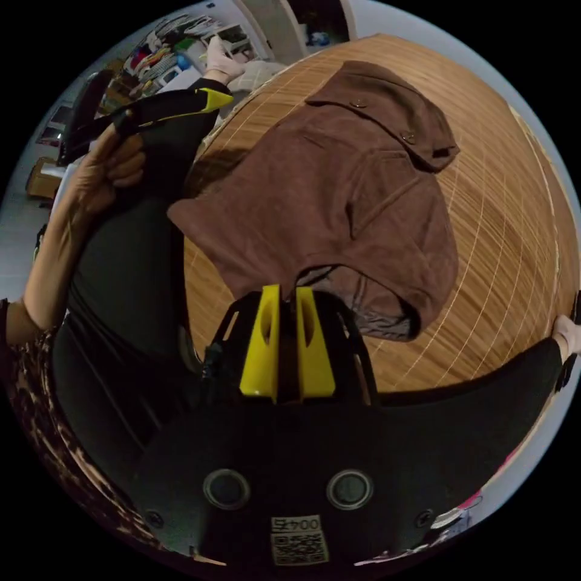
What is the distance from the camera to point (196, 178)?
0.206m

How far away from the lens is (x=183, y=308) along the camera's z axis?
236 mm
